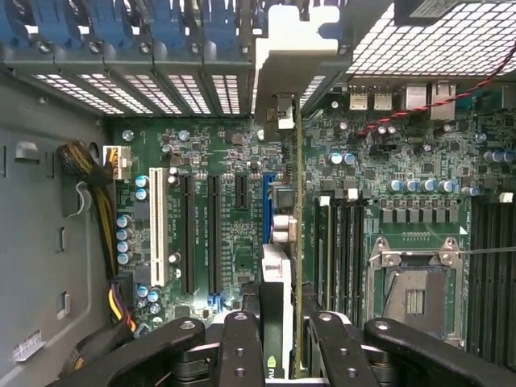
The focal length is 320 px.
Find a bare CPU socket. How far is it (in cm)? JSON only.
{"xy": [415, 294], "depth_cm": 24.9}
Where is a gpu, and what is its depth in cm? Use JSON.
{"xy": [276, 275], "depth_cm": 12.9}
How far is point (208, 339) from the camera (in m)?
0.100
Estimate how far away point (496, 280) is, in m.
0.248
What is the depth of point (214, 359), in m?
0.096
